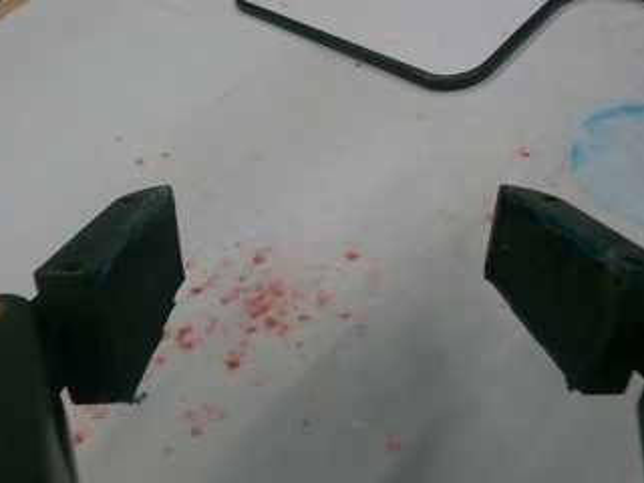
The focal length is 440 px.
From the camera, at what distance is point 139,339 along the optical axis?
85 millimetres

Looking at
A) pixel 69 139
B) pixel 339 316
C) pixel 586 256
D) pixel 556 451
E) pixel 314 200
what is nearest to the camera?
pixel 586 256

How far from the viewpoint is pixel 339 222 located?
15.2cm

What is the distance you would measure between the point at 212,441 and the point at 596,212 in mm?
132

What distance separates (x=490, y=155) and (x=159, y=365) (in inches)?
5.17

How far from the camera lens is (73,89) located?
0.781ft

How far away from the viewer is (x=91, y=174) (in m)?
0.20

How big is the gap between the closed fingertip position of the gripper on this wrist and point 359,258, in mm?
38

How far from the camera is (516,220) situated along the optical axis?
0.10m

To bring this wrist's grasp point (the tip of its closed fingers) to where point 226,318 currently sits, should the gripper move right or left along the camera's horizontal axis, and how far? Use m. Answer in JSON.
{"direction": "left", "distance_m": 0.034}

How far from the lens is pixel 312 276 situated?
0.14 meters

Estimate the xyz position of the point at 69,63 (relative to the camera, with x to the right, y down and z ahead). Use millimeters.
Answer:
(-150, -106, 254)

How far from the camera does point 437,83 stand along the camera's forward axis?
0.568 feet

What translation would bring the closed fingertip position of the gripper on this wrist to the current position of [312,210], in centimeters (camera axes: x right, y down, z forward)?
(-0.6, -0.7, 5.0)

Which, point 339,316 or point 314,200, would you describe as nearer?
point 339,316

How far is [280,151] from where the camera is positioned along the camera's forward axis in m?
0.18

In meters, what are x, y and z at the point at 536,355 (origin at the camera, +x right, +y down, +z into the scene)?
(0.057, 0.030, 0.116)

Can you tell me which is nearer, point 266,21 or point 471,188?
point 471,188

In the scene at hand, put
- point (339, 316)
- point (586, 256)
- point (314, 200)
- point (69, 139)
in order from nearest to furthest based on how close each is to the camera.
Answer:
point (586, 256), point (339, 316), point (314, 200), point (69, 139)

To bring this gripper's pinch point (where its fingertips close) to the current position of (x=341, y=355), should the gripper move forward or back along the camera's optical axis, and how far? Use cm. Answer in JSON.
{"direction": "forward", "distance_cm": 2.0}

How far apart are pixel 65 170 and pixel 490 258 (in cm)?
19.2

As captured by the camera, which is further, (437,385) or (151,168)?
(151,168)

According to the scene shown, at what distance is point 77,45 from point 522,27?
249 mm

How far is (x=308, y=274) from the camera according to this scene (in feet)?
0.47

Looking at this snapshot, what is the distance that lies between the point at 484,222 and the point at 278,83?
4.48 inches

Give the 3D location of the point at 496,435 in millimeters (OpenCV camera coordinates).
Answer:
(43, 48, 108)

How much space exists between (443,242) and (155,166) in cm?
12.6
